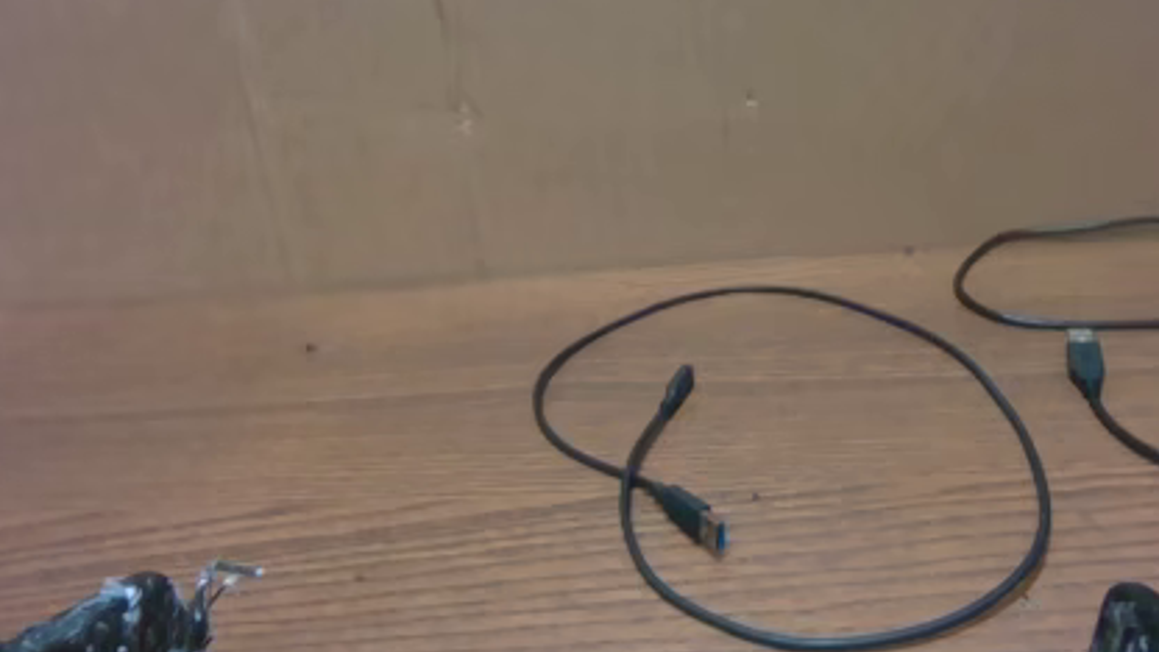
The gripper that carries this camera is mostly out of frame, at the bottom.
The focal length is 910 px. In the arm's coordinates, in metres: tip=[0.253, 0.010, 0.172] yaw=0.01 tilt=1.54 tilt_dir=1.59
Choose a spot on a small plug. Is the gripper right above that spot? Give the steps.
Small plug: at (692, 511)
Where the gripper would land: below the picture
Gap right in the picture ≈ -0.005 m
Gap up in the picture ≈ 0.232 m
Picture right, in the arm's axes = (cos(yaw), sin(yaw)) = (cos(0.01), sin(0.01)) = (1.000, 0.010)
Picture up, in the arm's axes = (-sin(yaw), cos(yaw)) = (-0.010, 1.000)
Move = gap right · picture right + gap up · picture up = -0.005 · (1.000, 0.010) + 0.232 · (-0.010, 1.000) = (-0.007, 0.232) m
Goal = tip + move = (0.253, 0.010) + (-0.007, 0.232) = (0.246, 0.242) m
Length of the move = √((-0.007)² + 0.232²) = 0.232 m
Lined up (within 0.02 m)? 0.232 ≥ 0.02, so no
